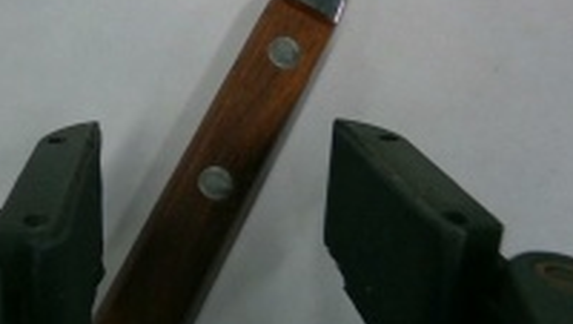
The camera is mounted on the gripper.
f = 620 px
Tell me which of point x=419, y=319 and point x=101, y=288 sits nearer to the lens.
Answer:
point x=419, y=319
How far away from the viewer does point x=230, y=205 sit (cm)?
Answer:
11.2 centimetres
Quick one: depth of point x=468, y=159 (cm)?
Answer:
13.0 centimetres
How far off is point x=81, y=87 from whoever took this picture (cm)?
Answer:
11.6 centimetres
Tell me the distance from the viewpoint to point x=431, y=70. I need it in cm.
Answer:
12.9 centimetres
